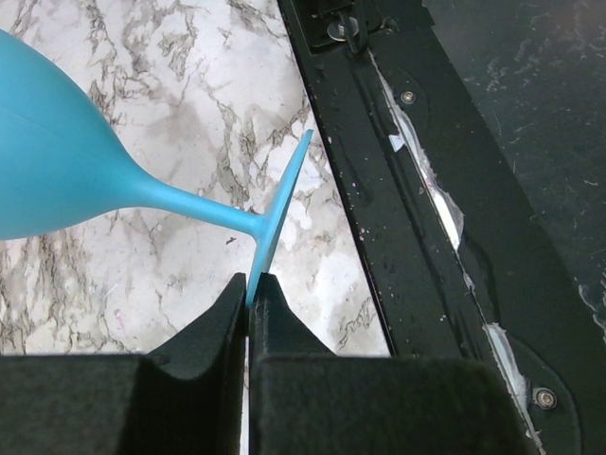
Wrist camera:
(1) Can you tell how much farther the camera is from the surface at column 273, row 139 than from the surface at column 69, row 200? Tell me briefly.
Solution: Approximately 8.9 in.
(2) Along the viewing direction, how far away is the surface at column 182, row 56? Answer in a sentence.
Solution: It's about 16.3 in away.
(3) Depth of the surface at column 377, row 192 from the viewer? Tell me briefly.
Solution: 12.9 in.
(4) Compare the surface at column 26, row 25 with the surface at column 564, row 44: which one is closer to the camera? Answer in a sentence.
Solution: The nearer one is the surface at column 564, row 44.
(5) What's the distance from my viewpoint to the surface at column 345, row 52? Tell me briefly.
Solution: Depth: 15.2 in.
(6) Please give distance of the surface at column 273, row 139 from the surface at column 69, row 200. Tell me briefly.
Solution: Roughly 9.5 in in a straight line.
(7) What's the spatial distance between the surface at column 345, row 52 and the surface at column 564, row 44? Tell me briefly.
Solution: Straight line: 7.2 in.
